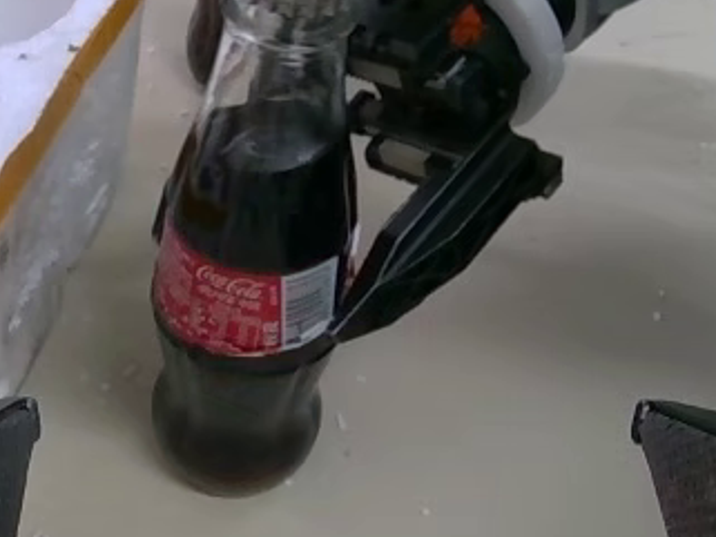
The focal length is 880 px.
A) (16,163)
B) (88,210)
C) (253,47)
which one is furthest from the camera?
(88,210)

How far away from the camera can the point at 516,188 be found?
24.3 cm

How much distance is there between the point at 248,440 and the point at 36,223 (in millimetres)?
91

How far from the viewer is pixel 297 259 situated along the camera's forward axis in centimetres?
20.7

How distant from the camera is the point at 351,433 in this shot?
0.981 feet

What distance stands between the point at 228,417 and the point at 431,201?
0.082 m

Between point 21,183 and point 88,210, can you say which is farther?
point 88,210

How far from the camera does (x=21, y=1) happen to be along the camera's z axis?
0.984ft

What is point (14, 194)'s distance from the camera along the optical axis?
233mm

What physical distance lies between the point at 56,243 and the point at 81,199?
0.021 metres

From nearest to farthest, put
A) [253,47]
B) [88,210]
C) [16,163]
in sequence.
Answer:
[253,47] → [16,163] → [88,210]

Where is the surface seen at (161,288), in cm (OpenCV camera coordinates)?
(-5.0, 0.5, 22.3)

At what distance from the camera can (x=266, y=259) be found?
0.204m

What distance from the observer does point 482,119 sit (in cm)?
25.4

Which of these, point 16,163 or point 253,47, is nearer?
point 253,47

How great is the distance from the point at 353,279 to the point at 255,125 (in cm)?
5.7

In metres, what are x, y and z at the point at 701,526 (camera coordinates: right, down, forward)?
(0.035, 0.026, 0.091)

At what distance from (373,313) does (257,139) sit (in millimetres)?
62

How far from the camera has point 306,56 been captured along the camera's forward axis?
184 millimetres

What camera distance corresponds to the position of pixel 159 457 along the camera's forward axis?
0.279 meters

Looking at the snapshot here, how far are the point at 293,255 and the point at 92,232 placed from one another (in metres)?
0.143

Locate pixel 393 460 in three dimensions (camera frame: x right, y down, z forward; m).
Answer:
(0.012, 0.065, 0.296)

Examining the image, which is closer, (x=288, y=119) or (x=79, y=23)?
(x=288, y=119)
